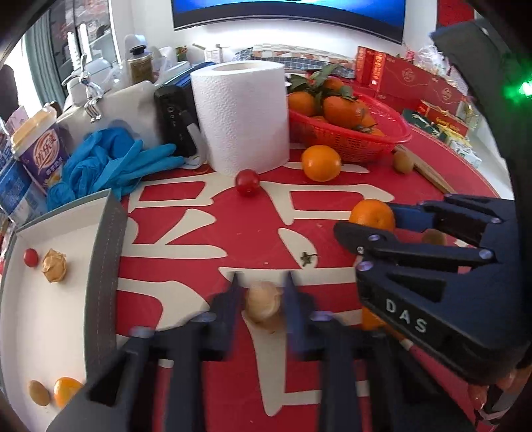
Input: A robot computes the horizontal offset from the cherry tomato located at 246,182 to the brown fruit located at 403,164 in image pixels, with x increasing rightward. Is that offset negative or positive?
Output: positive
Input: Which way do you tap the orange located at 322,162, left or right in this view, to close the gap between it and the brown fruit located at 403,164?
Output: right
